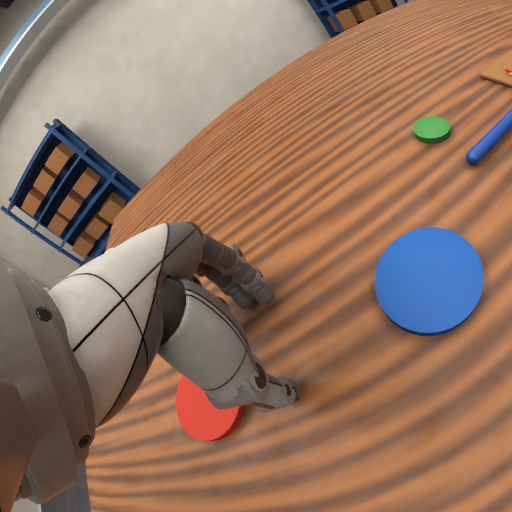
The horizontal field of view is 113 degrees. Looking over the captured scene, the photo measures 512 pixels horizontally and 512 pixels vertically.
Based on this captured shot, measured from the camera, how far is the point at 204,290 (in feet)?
0.30

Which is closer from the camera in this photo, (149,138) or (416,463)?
(416,463)

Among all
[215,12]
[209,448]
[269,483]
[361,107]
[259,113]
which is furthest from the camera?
[215,12]

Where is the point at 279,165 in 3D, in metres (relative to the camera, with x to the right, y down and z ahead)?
(0.030, -0.115, 0.316)

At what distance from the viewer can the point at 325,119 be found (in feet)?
1.03

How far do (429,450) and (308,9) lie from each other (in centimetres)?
484.1

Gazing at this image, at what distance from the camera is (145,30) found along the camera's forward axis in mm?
2421

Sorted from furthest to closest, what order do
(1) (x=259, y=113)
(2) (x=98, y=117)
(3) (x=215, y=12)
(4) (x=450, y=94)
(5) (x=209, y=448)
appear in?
(2) (x=98, y=117) > (3) (x=215, y=12) > (1) (x=259, y=113) > (4) (x=450, y=94) > (5) (x=209, y=448)

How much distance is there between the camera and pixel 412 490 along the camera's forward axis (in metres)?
0.08

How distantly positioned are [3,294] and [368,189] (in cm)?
24.2

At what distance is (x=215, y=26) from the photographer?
8.779ft

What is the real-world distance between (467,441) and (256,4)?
14.887 ft

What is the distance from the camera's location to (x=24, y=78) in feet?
6.86

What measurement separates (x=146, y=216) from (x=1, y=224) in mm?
5352

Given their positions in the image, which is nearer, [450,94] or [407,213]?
[407,213]

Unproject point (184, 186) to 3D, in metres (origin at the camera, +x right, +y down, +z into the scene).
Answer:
(-0.138, -0.134, 0.476)

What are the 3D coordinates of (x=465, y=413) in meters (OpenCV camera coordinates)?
(0.113, 0.085, 0.089)

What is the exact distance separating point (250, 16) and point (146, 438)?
14.613 ft

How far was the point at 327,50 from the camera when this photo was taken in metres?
0.50

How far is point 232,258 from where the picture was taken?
17.2 centimetres

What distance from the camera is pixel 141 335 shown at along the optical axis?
6.4 centimetres

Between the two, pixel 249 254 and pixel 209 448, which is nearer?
pixel 209 448

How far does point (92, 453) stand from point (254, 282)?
1.130ft
